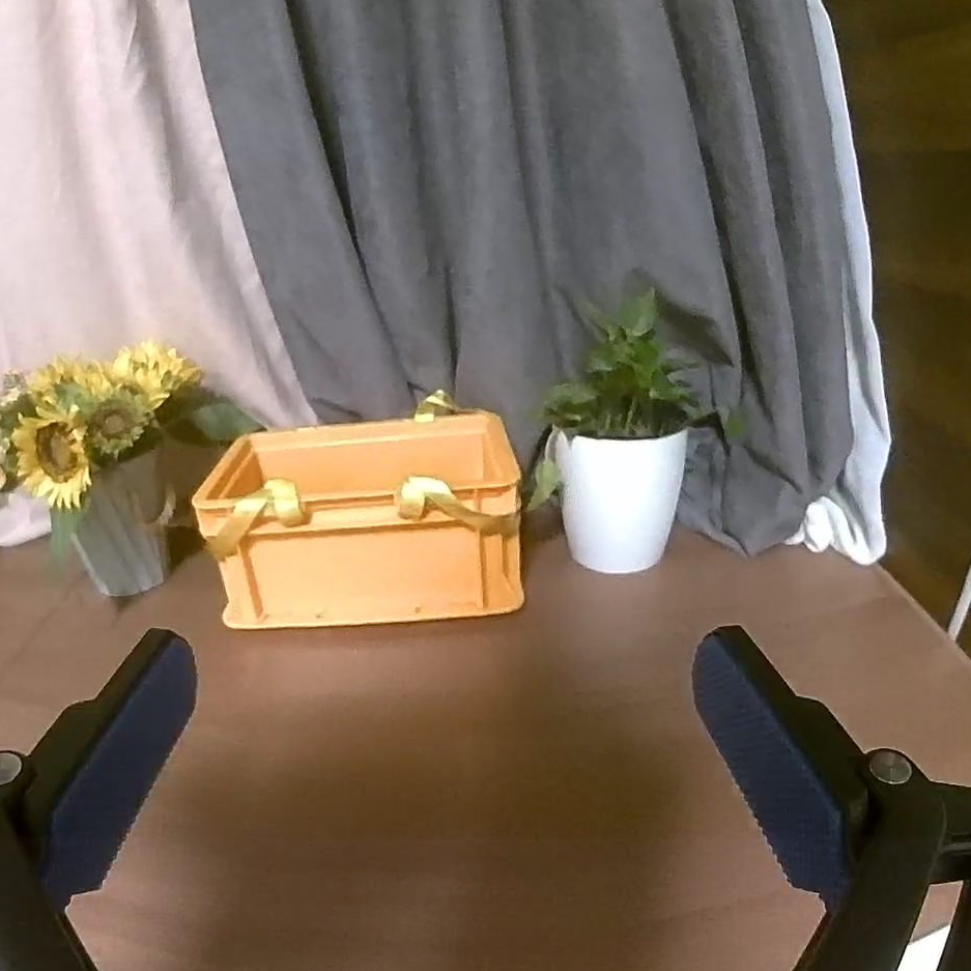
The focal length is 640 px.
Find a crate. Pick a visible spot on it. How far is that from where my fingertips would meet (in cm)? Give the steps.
Where the fingertips would meet: at (448, 623), depth ≈ 12.9 cm
Crate: at (355, 522), depth ≈ 54.4 cm
Forward = object depth − fingertip depth = 54.4 − 12.9 = 41.5 cm
Right of the fingertips ≈ -7.6 cm
Down from the fingertips ≈ 2.8 cm
Straight-line distance = √(forward² + right² + down²) = √(41.5² + (-7.6)² + 2.8²) = 42.3 cm
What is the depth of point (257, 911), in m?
0.305
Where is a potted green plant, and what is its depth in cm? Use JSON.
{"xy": [615, 457], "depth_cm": 57.6}
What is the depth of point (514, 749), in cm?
43.0
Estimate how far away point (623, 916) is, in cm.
28.8
